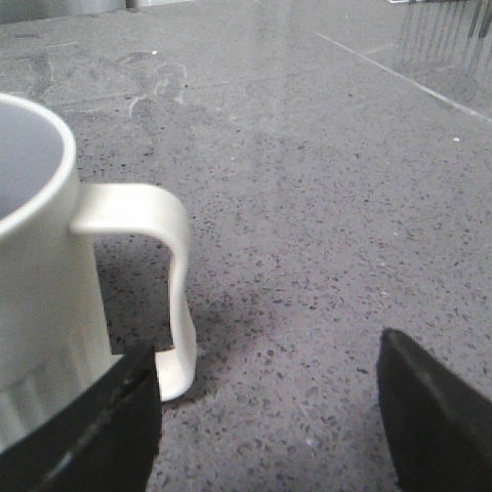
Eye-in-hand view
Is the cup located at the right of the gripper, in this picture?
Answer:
No
